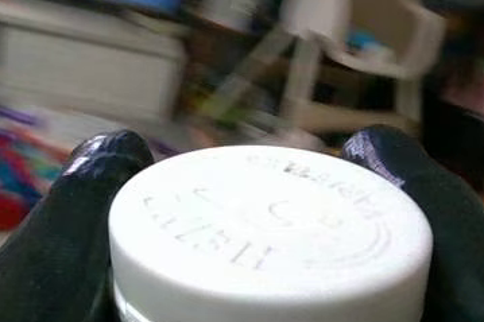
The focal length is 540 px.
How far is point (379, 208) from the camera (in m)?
0.063
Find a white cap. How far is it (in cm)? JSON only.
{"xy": [270, 264], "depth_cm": 5.7}
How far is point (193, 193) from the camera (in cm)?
6.6
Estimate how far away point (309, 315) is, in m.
0.054
